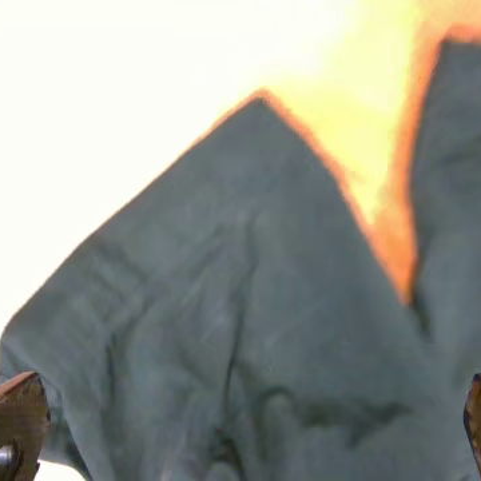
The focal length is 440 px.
Seen from the camera, the dark cloth at 230,352 lies at a depth of 27.8 centimeters.
To reach the dark cloth at 230,352, the hand has to go left.
